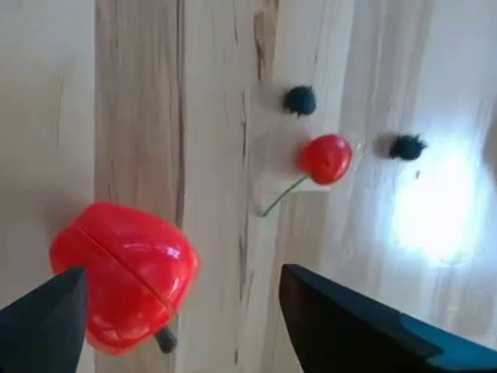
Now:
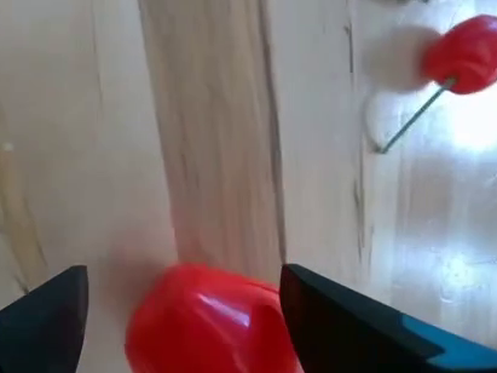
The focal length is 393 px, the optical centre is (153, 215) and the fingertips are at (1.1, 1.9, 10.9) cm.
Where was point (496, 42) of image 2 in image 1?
[339, 155]
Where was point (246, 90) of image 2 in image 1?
[163, 150]
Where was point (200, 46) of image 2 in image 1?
[133, 114]
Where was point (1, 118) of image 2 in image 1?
out of view
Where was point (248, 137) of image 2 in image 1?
[161, 184]
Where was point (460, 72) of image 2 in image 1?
[315, 169]
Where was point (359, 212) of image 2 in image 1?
[243, 259]
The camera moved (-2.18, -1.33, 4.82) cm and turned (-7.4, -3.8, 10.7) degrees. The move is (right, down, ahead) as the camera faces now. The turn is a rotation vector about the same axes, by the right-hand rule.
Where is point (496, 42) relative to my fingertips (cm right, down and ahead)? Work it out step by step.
In image 1: (339, 155)
Lens distortion: small
Corrected for the turn = (339, 155) rotated by (7.4, 3.8, -10.7) degrees = (359, 60)
Shift in x = 359 − 496 = -137 px
Pixels from centre = 359 − 153 = 206 px
Depth = (focal length × move right − pixels from centre × move ahead) ÷ shift = (393 × (-2.18) − 206 × 4.82) ÷ (-137) = (-856.74 − 992.92) ÷ (-137) = -1849.66 ÷ (-137) = 13.5 cm
Right of the camera = (x − centre x) × depth ÷ focal length = (496 − 153) × 13.5 ÷ 393 = 11.8 cm
Down from the camera = (y − centre y) × depth ÷ focal length = (42 − 215) × 13.5 ÷ 393 = -5.9 cm
Offset = (right, down, depth) − fingertips = (11.8, -5.9, 13.5) − (1.1, 1.9, 10.9) = (10.7, -7.8, 2.6) cm
Would the fingertips close on that exact spot? no
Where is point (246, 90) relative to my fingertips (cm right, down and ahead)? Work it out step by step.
In image 1: (163, 150)
Lens distortion: small
Corrected for the turn = (163, 150) rotated by (7.4, 3.8, -10.7) degrees = (172, 93)
Shift in x = 172 − 246 = -74 px
Pixels from centre = 172 − 153 = 19 px
Depth = (focal length × move right − pixels from centre × move ahead) ÷ shift = (393 × (-2.18) − 19 × 4.82) ÷ (-74) = (-856.74 − 91.58) ÷ (-74) = -948.32 ÷ (-74) = 12.8 cm
Right of the camera = (x − centre x) × depth ÷ focal length = (246 − 153) × 12.8 ÷ 393 = 3.0 cm
Down from the camera = (y − centre y) × depth ÷ focal length = (90 − 215) × 12.8 ÷ 393 = -4.1 cm
Offset = (right, down, depth) − fingertips = (3.0, -4.1, 12.8) − (1.1, 1.9, 10.9) = (1.9, -6.0, 1.9) cm
Would the fingertips close on that exact spot? no
